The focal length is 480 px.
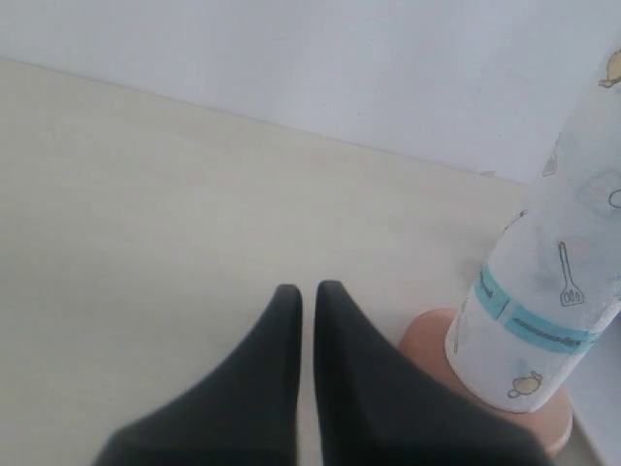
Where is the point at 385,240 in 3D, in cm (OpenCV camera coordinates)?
(8.1, 3.0, 50.4)

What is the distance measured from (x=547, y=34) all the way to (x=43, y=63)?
65.3 cm

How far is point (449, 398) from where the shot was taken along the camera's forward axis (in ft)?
0.240

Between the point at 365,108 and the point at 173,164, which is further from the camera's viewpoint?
the point at 365,108

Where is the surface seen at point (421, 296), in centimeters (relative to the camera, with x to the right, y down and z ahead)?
(10.4, 7.8, 44.1)

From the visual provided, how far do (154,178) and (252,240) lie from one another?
12.8 cm

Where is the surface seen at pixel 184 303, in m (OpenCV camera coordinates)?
(-0.092, 0.069, 0.357)

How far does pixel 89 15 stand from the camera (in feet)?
1.964

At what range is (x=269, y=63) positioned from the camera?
63.3cm

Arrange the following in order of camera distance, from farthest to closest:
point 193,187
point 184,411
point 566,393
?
point 193,187
point 566,393
point 184,411

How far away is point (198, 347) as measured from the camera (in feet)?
1.078

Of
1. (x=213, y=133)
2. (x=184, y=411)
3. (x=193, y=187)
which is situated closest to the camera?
(x=184, y=411)

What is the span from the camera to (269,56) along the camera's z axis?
2.060ft

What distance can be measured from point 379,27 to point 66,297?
0.477m

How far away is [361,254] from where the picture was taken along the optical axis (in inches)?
18.53

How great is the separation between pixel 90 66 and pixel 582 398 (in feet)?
2.161

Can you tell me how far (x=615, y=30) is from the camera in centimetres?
61.2

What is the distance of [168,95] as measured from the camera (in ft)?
2.154

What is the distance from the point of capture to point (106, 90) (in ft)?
2.049

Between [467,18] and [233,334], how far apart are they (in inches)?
19.23

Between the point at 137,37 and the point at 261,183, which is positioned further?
the point at 137,37

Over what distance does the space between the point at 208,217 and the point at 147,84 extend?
11.36 inches

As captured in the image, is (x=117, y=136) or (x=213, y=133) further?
(x=213, y=133)
